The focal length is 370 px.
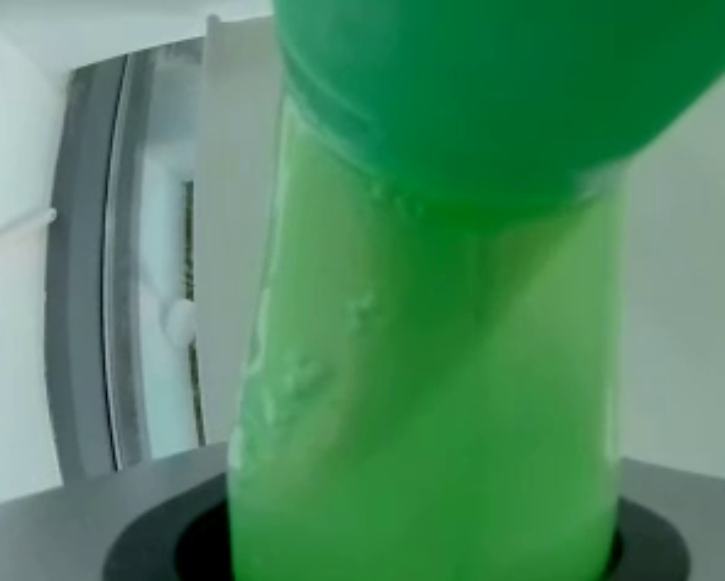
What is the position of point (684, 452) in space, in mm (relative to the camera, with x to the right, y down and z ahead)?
(298, 162, 264)

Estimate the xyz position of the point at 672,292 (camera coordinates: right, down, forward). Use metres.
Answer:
(0.287, 0.008, 0.278)

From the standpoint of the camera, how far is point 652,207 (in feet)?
0.940

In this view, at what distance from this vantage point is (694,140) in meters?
0.284

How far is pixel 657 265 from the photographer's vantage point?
11.09 inches

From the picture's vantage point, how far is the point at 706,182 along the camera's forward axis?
28.0 centimetres

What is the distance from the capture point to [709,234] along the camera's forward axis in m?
0.276

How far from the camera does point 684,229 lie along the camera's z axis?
28.0 centimetres

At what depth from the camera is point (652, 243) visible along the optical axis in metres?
0.284

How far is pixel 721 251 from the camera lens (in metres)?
0.273

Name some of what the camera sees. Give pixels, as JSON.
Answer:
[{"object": "green cleaner bottle", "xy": [461, 366]}]
